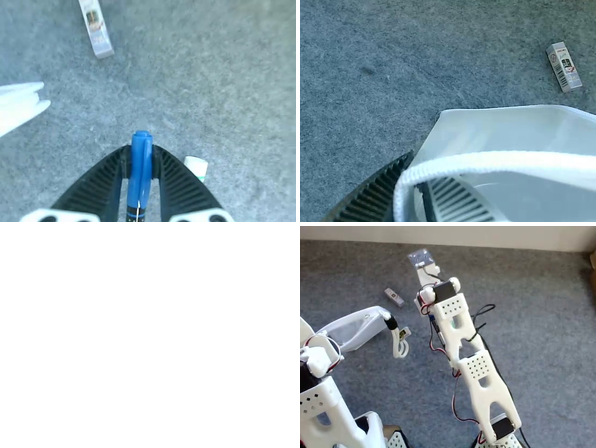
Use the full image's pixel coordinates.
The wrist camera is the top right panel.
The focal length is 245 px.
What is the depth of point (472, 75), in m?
0.30
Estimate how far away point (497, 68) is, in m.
0.30
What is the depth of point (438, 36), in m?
0.31
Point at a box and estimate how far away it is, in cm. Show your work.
Location: (563, 67)
Edge pixels: (553, 43), (572, 88)
Span in the image = √((572 - 553)² + (88 - 43)²) = 49 px
Real span ≈ 5.8 cm
Distance from the camera = focal length · real span / span in the image = 245 · 5.8 / 49 = 29.0 cm
